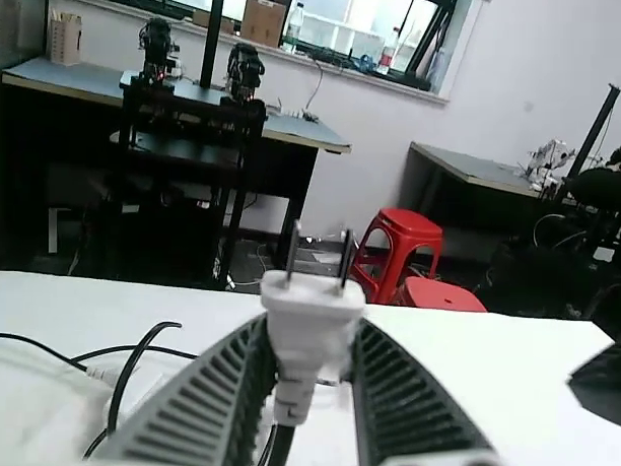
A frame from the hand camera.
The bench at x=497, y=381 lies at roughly 52.5 centimeters from the camera.
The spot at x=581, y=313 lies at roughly 179.3 centimeters from the camera.
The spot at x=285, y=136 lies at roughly 168.1 centimeters from the camera.
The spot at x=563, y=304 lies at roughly 187.8 centimeters from the camera.
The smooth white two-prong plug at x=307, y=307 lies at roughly 11.1 centimeters from the camera.
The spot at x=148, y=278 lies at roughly 156.6 centimeters from the camera.
